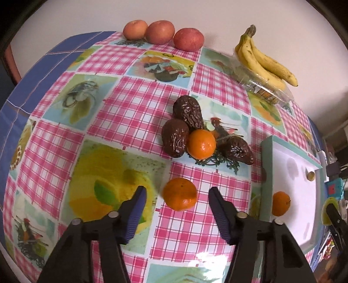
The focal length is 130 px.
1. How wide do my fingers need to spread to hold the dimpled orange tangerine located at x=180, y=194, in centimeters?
I'd estimate 3.5 centimeters.
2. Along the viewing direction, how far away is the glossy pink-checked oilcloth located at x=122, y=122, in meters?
That's 0.168 meters.
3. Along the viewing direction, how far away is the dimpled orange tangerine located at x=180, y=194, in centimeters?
Depth: 12.6 centimeters.
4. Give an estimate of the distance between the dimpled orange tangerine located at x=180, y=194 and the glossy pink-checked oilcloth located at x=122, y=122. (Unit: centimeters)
About 12.1 centimeters, straight-line.
